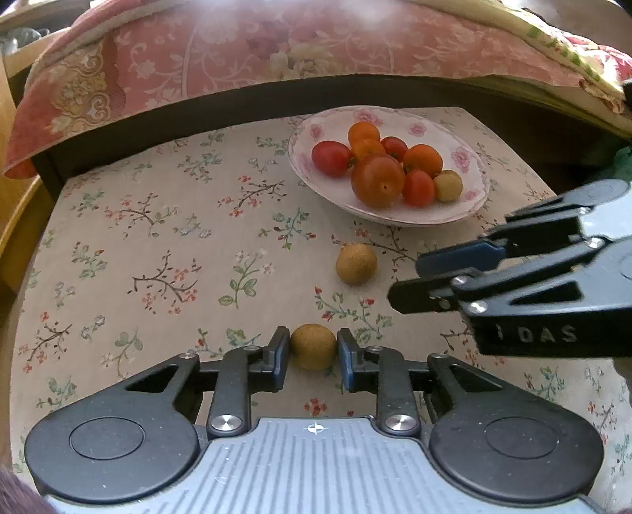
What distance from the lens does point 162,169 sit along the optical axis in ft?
0.750

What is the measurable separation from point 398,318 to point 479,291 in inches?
2.77

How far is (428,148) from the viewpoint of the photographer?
19.8cm

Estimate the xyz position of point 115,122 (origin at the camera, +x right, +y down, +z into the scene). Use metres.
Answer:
(-0.192, -0.137, 0.211)

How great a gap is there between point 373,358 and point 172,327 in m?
0.109

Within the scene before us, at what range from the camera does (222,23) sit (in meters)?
0.193

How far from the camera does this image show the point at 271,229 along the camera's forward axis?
0.631 feet

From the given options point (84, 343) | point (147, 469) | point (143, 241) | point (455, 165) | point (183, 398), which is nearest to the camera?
point (147, 469)

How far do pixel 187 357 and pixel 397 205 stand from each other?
164 millimetres

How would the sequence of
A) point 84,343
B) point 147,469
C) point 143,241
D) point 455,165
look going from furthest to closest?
1. point 455,165
2. point 143,241
3. point 84,343
4. point 147,469

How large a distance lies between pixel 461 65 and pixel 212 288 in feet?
1.193

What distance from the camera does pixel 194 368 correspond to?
0.286 feet

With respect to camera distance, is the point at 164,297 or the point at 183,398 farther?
the point at 164,297

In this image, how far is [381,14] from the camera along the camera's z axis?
219 millimetres

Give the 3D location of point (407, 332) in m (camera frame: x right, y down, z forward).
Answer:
(0.050, 0.036, 0.153)

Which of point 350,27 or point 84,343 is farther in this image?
point 350,27

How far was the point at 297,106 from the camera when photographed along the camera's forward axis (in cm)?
27.0

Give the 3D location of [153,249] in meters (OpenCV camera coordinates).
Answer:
(-0.109, -0.011, 0.177)

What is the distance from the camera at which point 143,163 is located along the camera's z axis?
0.234 meters

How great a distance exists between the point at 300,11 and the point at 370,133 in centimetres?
14.8

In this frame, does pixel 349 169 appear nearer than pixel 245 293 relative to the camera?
No

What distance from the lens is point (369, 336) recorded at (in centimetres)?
15.1

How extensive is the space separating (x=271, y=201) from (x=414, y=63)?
0.232m
